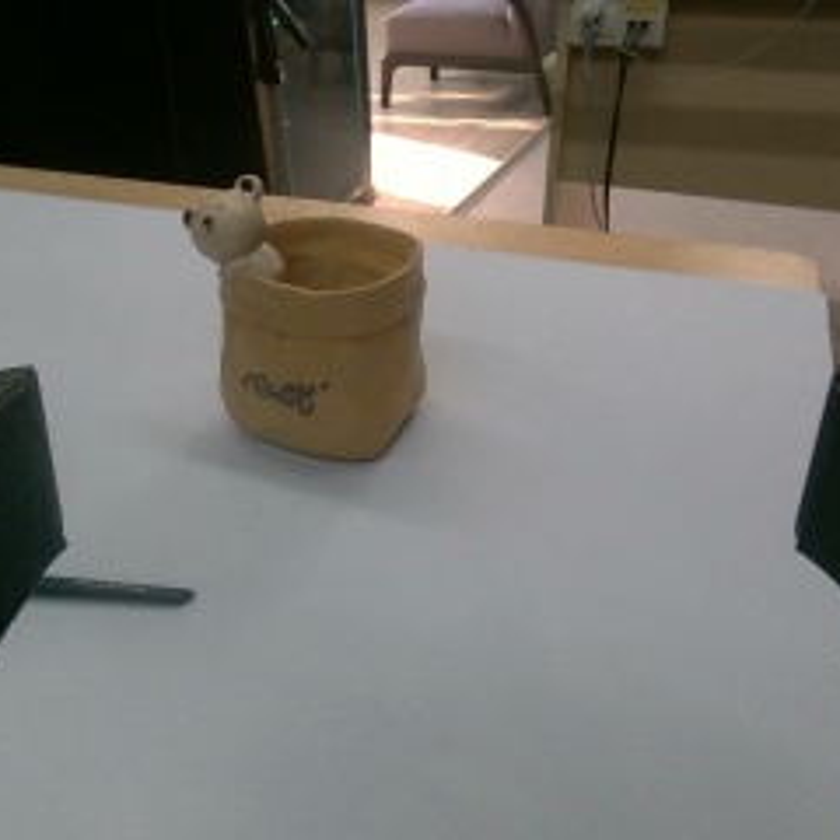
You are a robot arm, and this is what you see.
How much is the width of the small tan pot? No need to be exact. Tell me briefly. It's about 7 cm across.
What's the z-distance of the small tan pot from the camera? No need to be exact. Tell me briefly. Estimated at 28 cm.
